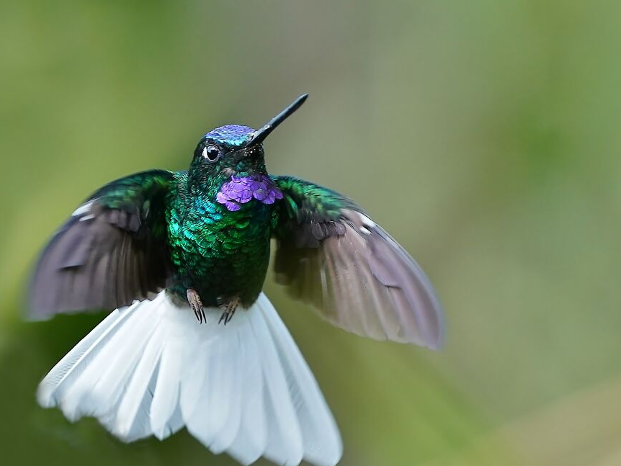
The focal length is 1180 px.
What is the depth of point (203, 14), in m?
0.391
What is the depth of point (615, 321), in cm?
38.3
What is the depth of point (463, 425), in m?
0.366
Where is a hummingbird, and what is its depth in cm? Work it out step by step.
Position in the image: (219, 300)
Edge pixels: (33, 317), (426, 276)
Size in pixels = √((426 − 33)² + (317 − 276)²) = 395 px
Actual size ≈ 9.7 cm
Distance = focal length × actual size / size in pixels = 1180 × 9.7 / 395 = 29.0 cm
